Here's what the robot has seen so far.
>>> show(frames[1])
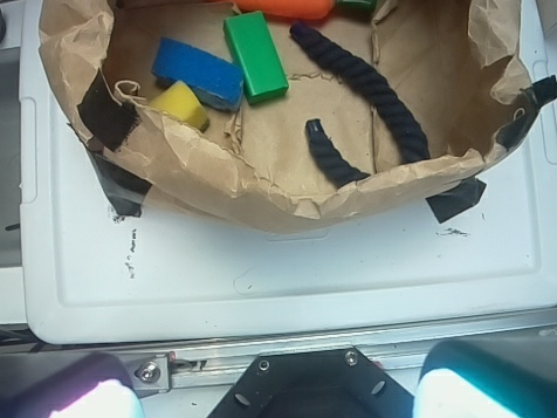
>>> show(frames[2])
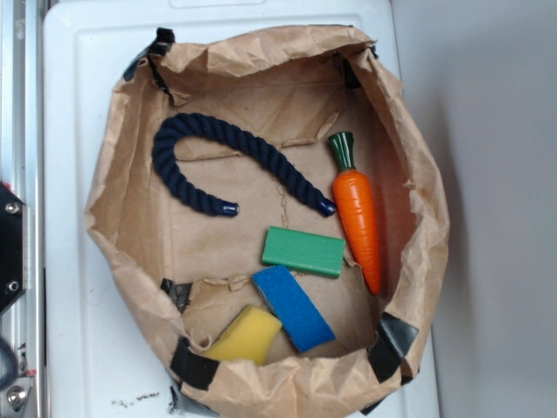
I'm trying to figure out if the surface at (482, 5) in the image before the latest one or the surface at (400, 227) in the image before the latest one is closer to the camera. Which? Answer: surface at (482, 5) in the image before the latest one
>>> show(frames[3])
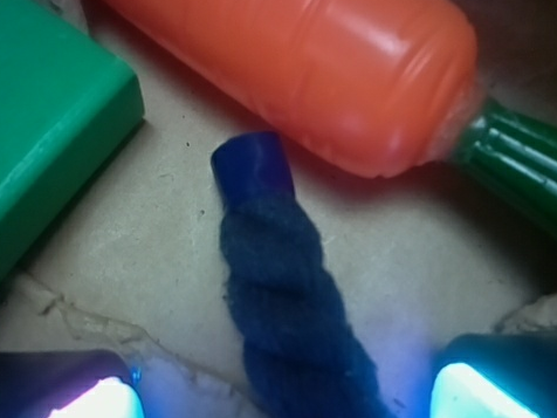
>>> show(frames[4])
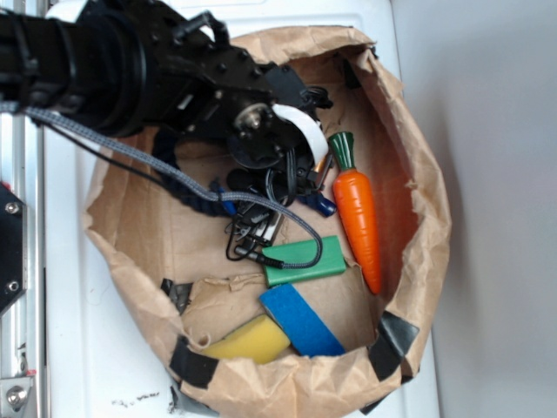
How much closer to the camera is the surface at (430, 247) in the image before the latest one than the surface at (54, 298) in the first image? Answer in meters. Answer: 0.206
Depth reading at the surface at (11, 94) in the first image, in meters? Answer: 0.347
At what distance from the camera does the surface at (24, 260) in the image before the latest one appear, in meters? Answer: 0.066
